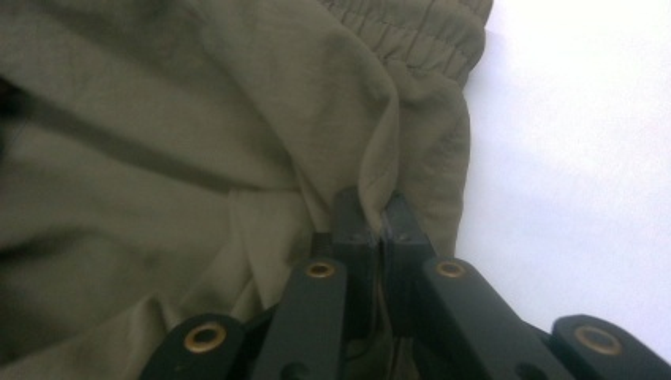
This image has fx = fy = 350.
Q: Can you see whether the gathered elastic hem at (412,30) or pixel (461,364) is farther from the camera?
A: the gathered elastic hem at (412,30)
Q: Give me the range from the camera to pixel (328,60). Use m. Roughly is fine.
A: 0.11 m
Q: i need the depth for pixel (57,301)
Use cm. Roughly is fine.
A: 13 cm
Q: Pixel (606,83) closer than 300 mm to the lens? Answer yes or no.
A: yes
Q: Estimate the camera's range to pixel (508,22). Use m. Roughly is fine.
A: 0.16 m
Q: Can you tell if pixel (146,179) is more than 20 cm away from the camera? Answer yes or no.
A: no
